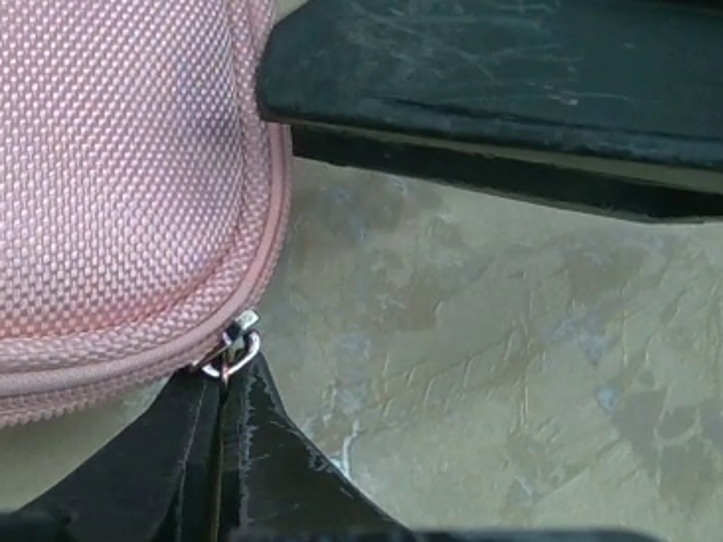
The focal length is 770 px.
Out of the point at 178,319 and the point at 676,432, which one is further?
the point at 676,432

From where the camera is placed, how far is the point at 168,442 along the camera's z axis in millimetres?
97

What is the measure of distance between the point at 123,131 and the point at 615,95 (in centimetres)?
6.8

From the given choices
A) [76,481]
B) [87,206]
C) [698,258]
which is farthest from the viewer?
[698,258]

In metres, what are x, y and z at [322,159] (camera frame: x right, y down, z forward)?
(-0.008, -0.023, 0.157)

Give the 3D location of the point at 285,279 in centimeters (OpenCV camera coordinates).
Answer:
(-2.3, 0.2, 22.4)

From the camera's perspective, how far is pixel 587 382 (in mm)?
271

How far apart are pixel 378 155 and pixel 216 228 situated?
4.9 cm

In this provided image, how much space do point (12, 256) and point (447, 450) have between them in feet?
0.54

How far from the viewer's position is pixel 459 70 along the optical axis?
99mm

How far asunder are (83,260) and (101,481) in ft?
0.12

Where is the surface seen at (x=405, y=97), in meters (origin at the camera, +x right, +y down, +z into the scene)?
(0.005, -0.022, 0.100)

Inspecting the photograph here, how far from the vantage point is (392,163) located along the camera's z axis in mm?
158

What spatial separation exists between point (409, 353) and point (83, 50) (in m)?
0.15

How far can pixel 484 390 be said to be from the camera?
0.819ft

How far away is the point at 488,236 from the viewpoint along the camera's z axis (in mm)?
265

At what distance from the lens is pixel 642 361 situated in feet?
0.94

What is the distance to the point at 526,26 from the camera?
0.10 metres

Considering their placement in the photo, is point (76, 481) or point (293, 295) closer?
point (76, 481)

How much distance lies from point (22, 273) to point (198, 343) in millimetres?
29

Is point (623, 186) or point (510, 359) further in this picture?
point (510, 359)

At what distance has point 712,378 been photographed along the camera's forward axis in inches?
11.82

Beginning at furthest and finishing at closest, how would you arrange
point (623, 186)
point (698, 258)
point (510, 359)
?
point (698, 258) > point (510, 359) > point (623, 186)
